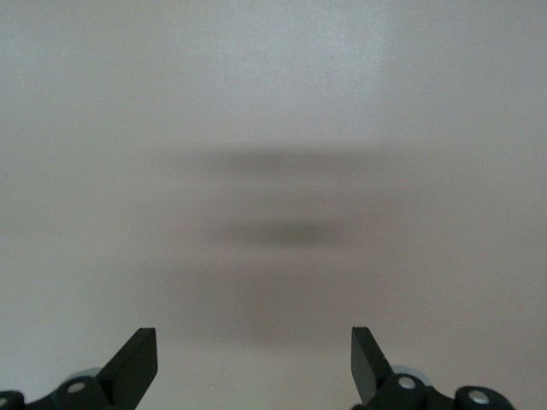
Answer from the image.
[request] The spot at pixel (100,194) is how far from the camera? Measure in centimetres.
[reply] approx. 45.4 cm
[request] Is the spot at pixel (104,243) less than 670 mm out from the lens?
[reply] yes
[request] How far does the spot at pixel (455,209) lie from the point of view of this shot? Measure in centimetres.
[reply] approx. 42.8 cm
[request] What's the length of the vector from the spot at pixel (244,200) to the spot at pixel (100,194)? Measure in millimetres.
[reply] approx. 200 mm
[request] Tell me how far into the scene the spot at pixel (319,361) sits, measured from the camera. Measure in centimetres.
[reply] approx. 51.8 cm
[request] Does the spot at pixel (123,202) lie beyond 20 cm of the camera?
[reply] yes
